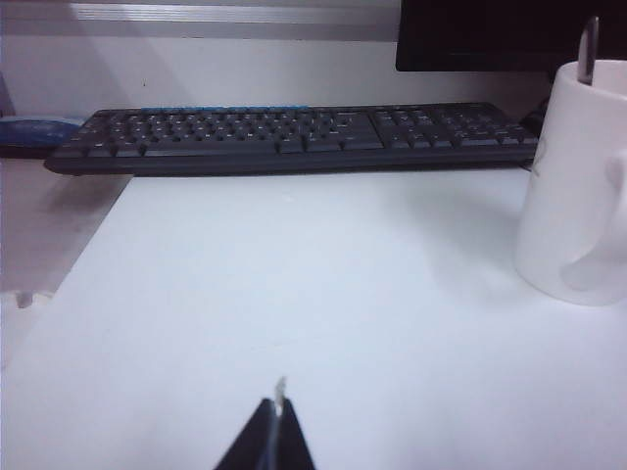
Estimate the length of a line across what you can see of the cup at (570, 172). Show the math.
Physical size ~ 13.5 cm
Endpoints: (570, 64), (570, 301)
Apparent size = 301 - 64 = 237 px
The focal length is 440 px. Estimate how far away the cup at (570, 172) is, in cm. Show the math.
Distance = focal length * physical size / apparent size = 440 * 13.5 / 237 = 25.1 cm
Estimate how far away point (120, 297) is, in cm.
26.2
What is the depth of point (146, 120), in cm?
44.9
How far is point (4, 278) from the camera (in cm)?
35.1
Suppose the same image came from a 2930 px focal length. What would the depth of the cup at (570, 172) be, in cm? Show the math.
Distance = focal length * physical size / apparent size = 2930 * 13.5 / 237 = 166.9 cm
